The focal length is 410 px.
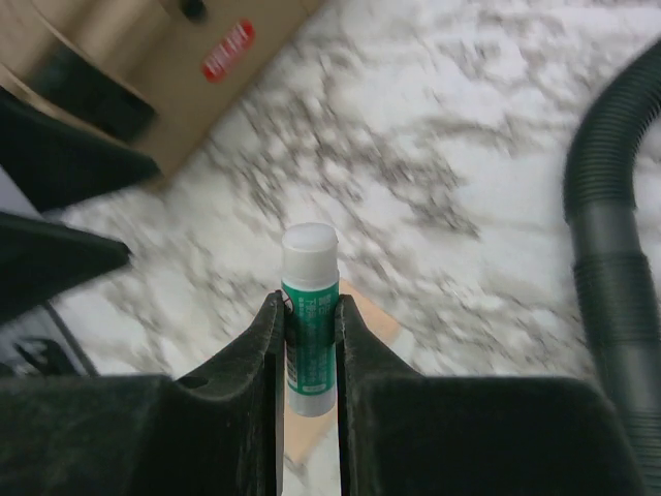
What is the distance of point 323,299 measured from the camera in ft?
0.429

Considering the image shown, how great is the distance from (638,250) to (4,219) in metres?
0.346

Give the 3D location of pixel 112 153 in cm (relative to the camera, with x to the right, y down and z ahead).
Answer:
(-12.8, -5.6, 23.1)

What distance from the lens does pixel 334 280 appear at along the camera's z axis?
13.2 cm

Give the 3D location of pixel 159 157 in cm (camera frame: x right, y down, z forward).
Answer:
(-21.6, -11.6, 49.9)

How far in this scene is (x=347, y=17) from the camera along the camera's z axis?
1.619ft

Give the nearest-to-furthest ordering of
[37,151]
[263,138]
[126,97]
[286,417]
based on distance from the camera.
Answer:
[286,417]
[37,151]
[126,97]
[263,138]

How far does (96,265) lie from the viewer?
0.529 ft

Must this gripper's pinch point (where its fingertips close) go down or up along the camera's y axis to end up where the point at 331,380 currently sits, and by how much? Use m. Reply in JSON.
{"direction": "down", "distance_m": 0.028}

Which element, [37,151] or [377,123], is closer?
[37,151]

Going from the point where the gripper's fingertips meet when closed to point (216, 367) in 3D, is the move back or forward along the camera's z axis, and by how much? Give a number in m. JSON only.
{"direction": "back", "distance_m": 0.066}

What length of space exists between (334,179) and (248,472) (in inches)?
15.35

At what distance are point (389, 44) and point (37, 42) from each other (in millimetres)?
344

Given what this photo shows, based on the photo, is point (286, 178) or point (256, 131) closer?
point (286, 178)

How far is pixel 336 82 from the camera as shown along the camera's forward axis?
473 mm

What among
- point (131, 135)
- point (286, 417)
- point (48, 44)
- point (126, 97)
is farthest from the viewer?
point (131, 135)

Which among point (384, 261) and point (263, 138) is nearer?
point (384, 261)

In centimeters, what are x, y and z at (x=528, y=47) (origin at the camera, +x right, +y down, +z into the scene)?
(18.7, -19.6, 38.5)

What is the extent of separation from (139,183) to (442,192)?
0.260m

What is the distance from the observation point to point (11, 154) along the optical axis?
21.9cm

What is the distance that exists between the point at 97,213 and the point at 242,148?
0.268 meters

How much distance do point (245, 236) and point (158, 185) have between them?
15.8cm

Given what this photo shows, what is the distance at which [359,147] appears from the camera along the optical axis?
0.435 meters

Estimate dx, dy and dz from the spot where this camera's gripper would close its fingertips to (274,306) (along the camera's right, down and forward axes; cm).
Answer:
(-1.3, -0.2, -2.0)

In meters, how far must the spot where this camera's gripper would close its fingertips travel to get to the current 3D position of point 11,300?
0.121

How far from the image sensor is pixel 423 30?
1.446ft

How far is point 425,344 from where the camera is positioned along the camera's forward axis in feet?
1.157
